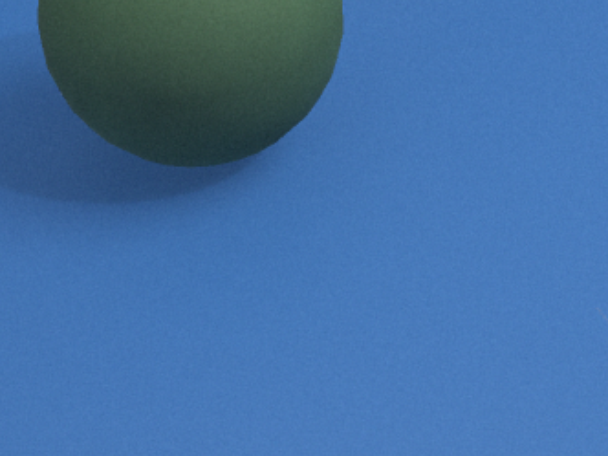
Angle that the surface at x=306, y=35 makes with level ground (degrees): 77
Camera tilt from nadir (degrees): 48
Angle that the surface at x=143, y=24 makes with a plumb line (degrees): 27
